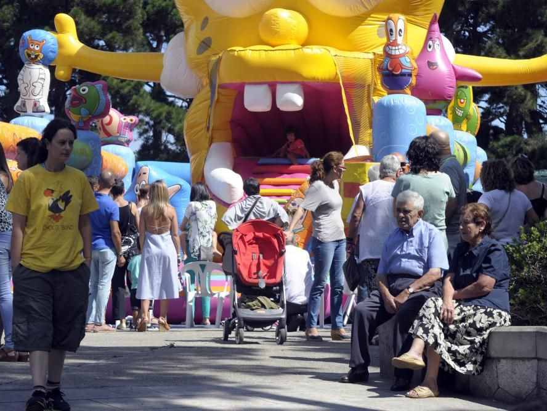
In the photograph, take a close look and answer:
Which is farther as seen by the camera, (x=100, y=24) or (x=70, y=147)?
(x=100, y=24)

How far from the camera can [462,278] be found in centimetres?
937

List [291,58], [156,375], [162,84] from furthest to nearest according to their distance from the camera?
[162,84]
[291,58]
[156,375]

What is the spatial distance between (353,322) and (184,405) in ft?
6.76

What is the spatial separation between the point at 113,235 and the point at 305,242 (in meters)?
7.06

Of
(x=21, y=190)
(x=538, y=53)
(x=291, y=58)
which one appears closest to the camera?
(x=21, y=190)

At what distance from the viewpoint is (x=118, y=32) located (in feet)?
169

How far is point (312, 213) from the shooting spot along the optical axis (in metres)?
14.1

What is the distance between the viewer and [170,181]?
1379 inches

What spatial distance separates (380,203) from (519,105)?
35.9m

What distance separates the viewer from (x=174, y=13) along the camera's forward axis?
5295 centimetres

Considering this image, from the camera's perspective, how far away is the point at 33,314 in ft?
26.6

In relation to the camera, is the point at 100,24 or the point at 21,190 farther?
the point at 100,24

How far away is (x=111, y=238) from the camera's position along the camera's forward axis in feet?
52.0

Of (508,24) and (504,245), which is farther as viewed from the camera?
(508,24)

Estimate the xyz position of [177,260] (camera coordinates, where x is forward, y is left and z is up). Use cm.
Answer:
(1660, 101, -57)

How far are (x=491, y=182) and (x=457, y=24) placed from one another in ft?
134

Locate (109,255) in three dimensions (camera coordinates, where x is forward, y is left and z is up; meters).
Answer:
(15.82, 1.63, -0.49)

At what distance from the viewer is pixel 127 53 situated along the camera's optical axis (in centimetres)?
3000

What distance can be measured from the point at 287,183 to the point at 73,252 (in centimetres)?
1695

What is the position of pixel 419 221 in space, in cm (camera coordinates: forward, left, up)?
(1013, -93, -10)

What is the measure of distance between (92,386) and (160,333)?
20.2 feet

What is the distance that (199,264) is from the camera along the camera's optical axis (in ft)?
57.5
